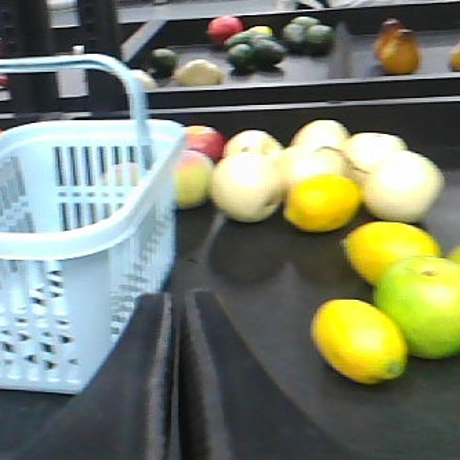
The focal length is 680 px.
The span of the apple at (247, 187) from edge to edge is 8.4 centimetres.
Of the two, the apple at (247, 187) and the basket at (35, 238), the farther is the apple.
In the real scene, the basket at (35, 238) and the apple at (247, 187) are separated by 36.0 centimetres, point to point.
